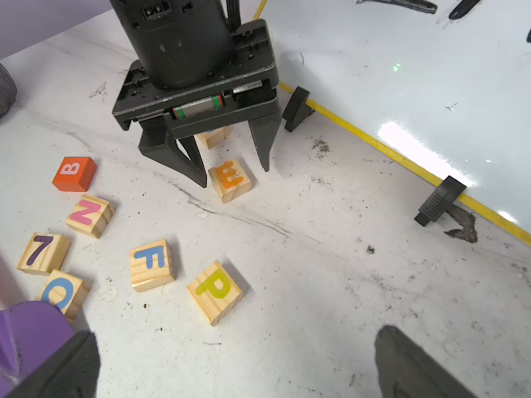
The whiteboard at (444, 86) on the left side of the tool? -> no
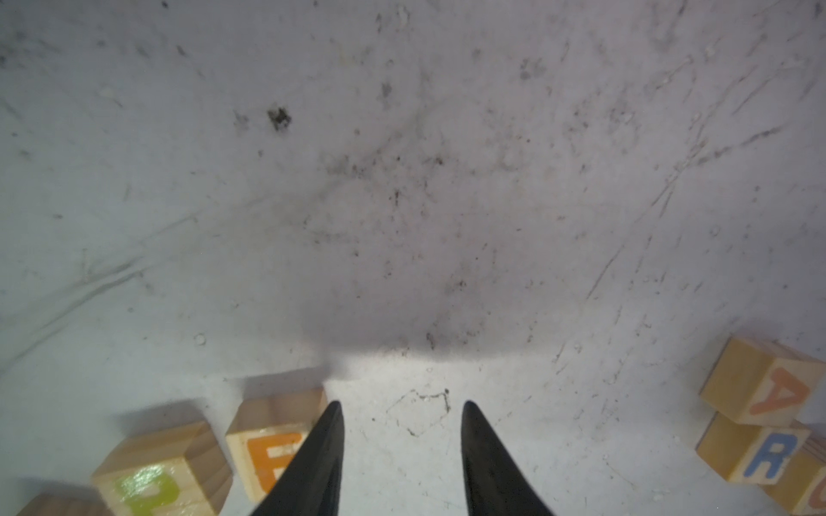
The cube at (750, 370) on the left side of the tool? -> no
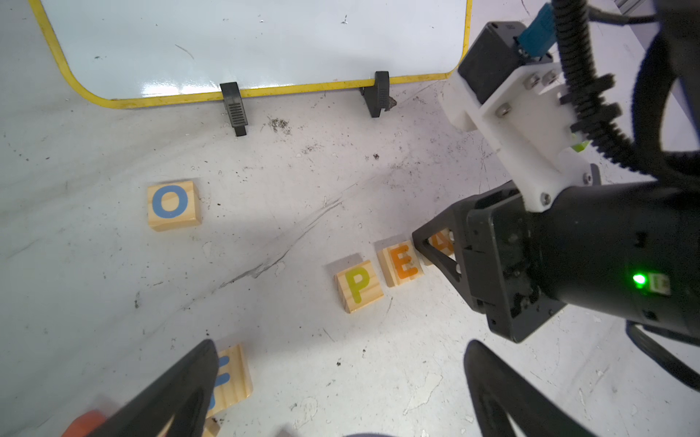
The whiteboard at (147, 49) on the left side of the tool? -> yes
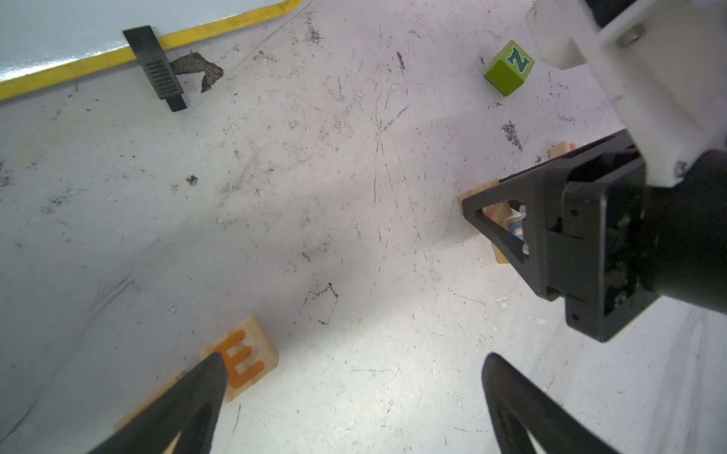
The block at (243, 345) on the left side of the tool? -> yes
